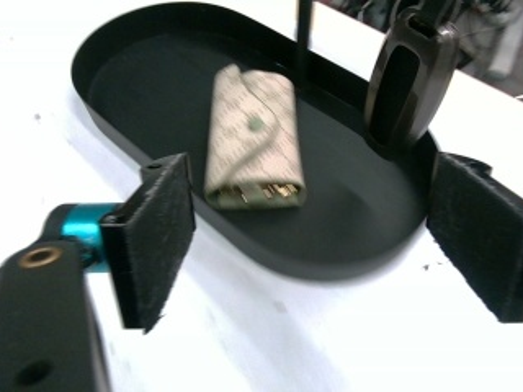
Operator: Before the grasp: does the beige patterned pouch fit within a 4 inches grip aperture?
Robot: Yes.
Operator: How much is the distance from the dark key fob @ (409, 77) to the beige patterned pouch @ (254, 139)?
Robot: 3.8 inches.
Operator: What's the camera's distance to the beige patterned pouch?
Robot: 8.8 inches.
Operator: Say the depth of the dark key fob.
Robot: 6.7 inches.
